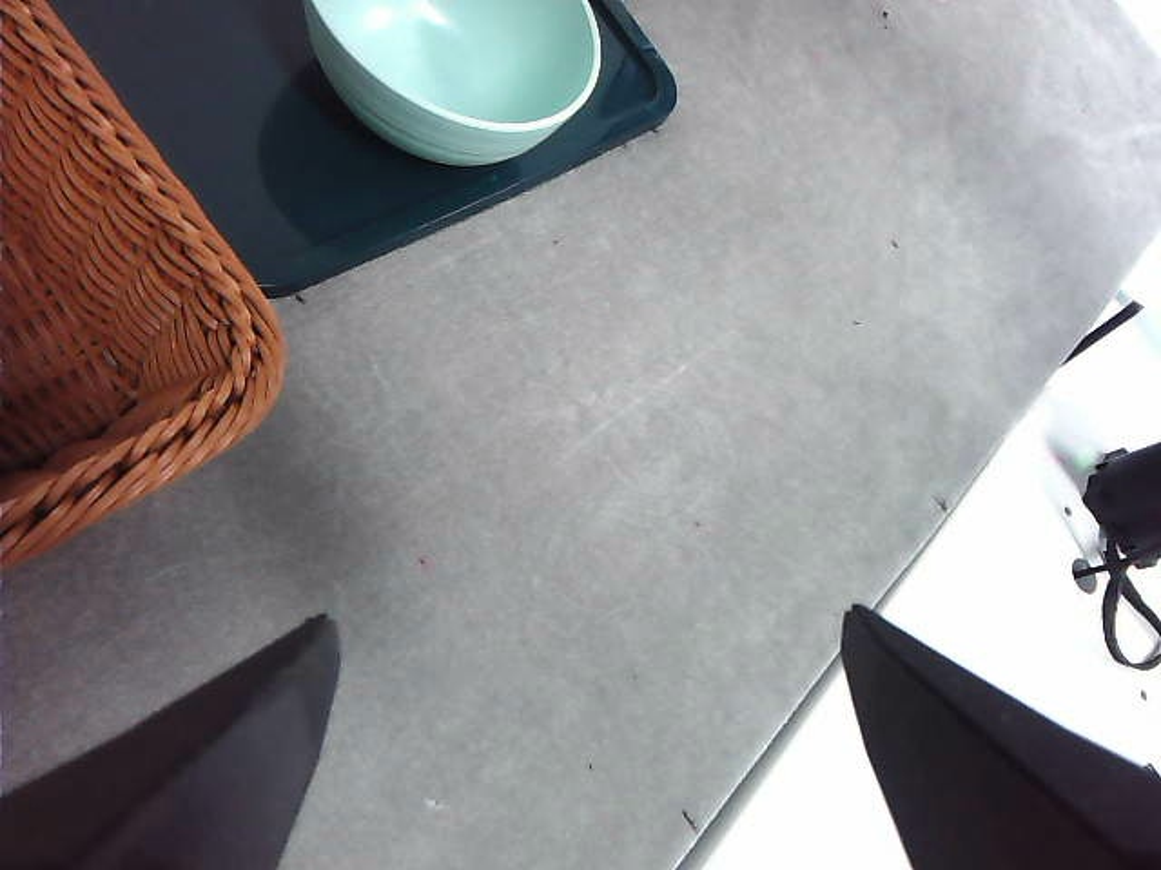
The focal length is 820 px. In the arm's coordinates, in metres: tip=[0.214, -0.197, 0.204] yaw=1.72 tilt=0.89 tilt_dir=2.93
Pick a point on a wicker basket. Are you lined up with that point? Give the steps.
Wicker basket: at (142, 361)
Spot straight below the gripper: (381, 751)
Gap right in the image ≈ -0.092 m
Gap up in the image ≈ 0.110 m
Image right, in the arm's axes = (cos(yaw), sin(yaw)) = (cos(1.72), sin(1.72)) = (-0.149, 0.989)
Image up, in the arm's axes = (-sin(yaw), cos(yaw)) = (-0.989, -0.149)
Move = gap right · image right + gap up · image up = -0.092 · (-0.149, 0.989) + 0.110 · (-0.989, -0.149) = (-0.095, -0.107) m
Goal = tip + move = (0.214, -0.197) + (-0.095, -0.107) = (0.119, -0.304) m
Distance to move = √((-0.095)² + (-0.107)²) = 0.143 m
Lined up (within 0.02 m)? 0.143 ≥ 0.02, so no
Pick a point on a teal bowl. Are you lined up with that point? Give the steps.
Teal bowl: at (465, 82)
Spot straight below the gripper: (381, 751)
Gap right in the image ≈ 0.004 m
Gap up in the image ≈ 0.286 m
Image right, in the arm's axes = (cos(yaw), sin(yaw)) = (cos(1.72), sin(1.72)) = (-0.149, 0.989)
Image up, in the arm's axes = (-sin(yaw), cos(yaw)) = (-0.989, -0.149)
Move = gap right · image right + gap up · image up = 0.004 · (-0.149, 0.989) + 0.286 · (-0.989, -0.149) = (-0.283, -0.039) m
Goal = tip + move = (0.214, -0.197) + (-0.283, -0.039) = (-0.069, -0.236) m
Distance to move = √((-0.283)² + (-0.039)²) = 0.286 m
Lined up (within 0.02 m)? 0.286 ≥ 0.02, so no
